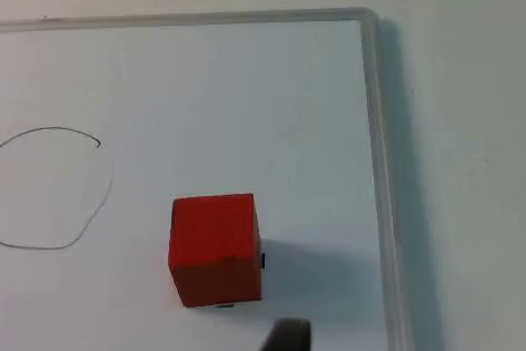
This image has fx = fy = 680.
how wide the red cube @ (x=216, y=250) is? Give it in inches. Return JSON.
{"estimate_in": 2.0}

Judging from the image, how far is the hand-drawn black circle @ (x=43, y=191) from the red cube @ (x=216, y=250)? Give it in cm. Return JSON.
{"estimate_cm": 17.9}

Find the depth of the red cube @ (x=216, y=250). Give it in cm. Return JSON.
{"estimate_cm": 38.5}

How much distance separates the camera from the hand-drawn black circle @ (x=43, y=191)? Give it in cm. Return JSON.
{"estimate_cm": 48.9}

